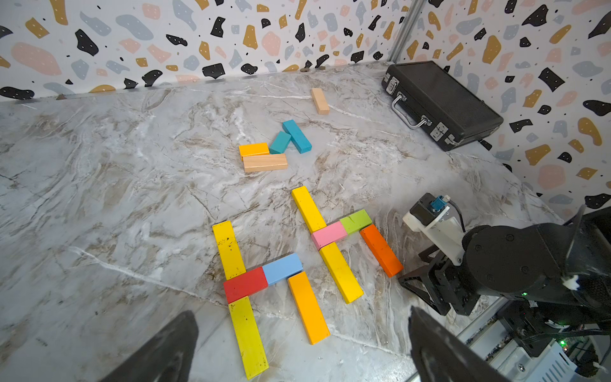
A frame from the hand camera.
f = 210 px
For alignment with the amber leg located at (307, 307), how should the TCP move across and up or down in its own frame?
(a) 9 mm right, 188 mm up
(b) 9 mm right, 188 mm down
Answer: b
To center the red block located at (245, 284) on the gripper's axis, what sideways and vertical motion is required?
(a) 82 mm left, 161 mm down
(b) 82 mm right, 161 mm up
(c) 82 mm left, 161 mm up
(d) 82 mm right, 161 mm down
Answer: a
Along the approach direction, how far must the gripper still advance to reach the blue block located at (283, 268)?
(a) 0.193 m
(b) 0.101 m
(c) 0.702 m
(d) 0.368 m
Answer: a
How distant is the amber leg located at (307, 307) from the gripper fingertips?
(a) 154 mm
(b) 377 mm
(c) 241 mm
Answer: c
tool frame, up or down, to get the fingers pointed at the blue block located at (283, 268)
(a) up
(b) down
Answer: b
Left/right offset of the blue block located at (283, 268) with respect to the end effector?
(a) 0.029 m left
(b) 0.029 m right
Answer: a
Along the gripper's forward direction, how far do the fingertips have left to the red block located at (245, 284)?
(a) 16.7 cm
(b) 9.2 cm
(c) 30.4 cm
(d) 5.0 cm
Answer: a
